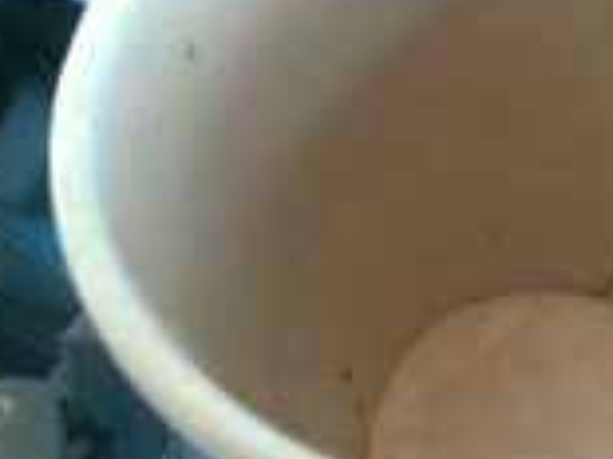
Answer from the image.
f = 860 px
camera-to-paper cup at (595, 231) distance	14.4 cm.
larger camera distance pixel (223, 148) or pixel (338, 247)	Pixel (338, 247).
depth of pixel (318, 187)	11.1 cm.
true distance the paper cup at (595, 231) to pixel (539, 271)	1.6 cm.
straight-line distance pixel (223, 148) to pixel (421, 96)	3.8 cm.
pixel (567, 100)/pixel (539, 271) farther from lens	Pixel (539, 271).
